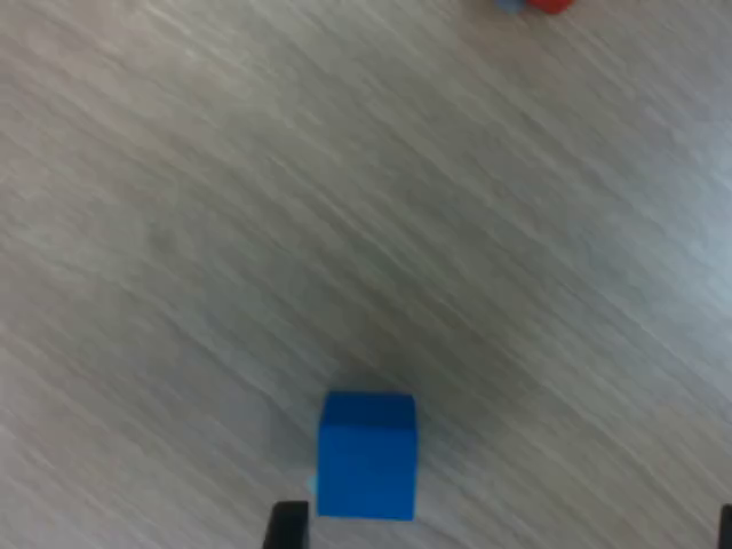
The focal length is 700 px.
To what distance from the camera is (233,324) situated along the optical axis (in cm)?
19.9

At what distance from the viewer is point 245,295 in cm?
19.8

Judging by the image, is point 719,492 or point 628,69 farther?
point 719,492

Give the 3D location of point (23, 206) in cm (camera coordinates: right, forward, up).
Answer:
(-9.4, 19.5, 1.9)

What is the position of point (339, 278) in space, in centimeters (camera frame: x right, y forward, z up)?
(-0.7, 19.6, 0.0)

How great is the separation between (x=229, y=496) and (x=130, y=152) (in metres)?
0.104

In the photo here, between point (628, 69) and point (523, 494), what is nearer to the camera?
point (628, 69)

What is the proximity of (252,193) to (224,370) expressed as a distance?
0.170ft

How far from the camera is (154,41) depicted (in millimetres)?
184

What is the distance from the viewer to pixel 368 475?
7.03 inches

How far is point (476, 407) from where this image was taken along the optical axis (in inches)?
7.96

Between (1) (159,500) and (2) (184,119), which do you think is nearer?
(2) (184,119)

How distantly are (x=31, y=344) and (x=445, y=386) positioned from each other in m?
0.120

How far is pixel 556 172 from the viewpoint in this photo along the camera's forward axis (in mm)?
187

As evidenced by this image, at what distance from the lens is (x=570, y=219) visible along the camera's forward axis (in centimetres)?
19.0

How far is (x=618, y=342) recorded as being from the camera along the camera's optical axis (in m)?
0.197

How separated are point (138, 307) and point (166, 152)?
4.4 cm

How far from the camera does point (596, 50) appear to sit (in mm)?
181

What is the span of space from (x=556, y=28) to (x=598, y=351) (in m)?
0.088

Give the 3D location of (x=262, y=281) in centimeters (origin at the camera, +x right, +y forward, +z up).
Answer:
(-2.9, 19.7, -0.1)

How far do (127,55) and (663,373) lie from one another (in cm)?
17.0
